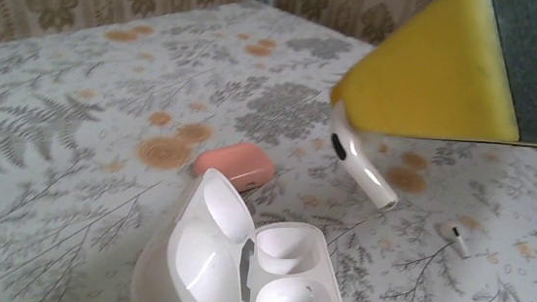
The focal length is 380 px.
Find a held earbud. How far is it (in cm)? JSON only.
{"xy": [359, 153], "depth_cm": 10.0}
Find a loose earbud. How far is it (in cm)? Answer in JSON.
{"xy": [456, 239], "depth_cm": 30.0}
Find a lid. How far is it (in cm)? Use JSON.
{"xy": [201, 265], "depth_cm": 6.7}
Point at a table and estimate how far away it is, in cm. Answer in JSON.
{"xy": [70, 158], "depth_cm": 29.5}
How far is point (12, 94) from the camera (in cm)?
34.7
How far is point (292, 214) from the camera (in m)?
0.293
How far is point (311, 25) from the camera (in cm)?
68.4
